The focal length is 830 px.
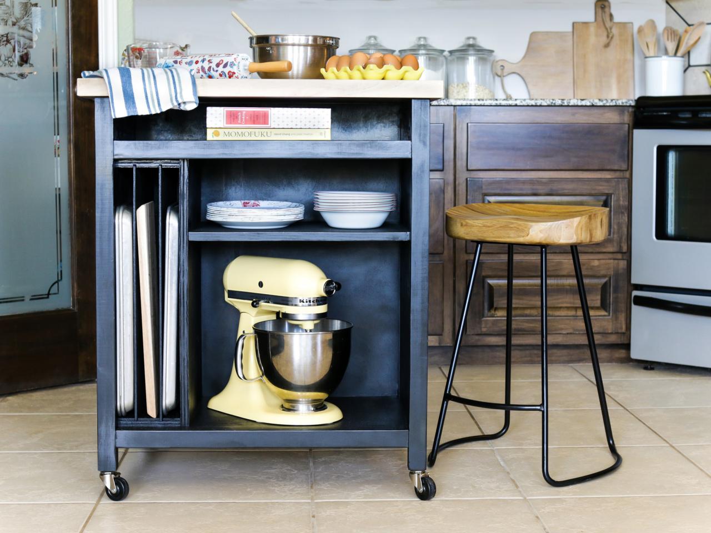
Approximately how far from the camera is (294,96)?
1735mm

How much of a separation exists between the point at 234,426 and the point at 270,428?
0.28 ft

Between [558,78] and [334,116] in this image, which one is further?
[558,78]

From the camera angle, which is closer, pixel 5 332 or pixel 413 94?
pixel 413 94

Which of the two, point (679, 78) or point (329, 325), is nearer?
point (329, 325)

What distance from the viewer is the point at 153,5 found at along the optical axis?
139 inches

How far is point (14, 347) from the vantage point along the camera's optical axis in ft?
9.04

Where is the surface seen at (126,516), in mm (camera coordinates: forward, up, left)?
(1755, -530, 484)

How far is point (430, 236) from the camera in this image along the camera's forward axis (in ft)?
10.2

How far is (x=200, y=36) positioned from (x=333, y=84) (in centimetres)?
201

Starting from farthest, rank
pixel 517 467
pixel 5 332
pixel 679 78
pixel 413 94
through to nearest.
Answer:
pixel 679 78, pixel 5 332, pixel 517 467, pixel 413 94

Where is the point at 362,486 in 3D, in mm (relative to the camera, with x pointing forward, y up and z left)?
(1936, -514, -18)

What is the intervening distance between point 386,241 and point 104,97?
26.8 inches

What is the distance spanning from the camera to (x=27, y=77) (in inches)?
109

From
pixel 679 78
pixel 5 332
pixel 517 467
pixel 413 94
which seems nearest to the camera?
pixel 413 94

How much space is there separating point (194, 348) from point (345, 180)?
573 mm

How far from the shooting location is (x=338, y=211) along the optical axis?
6.15 ft

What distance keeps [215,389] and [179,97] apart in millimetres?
833

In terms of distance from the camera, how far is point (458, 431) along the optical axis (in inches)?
92.8

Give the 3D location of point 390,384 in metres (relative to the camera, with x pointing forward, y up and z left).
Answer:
(2.21, -0.32, -0.09)

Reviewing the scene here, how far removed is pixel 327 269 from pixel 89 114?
4.01 ft

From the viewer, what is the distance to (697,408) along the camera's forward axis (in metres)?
2.60

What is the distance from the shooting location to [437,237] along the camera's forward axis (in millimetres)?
3115
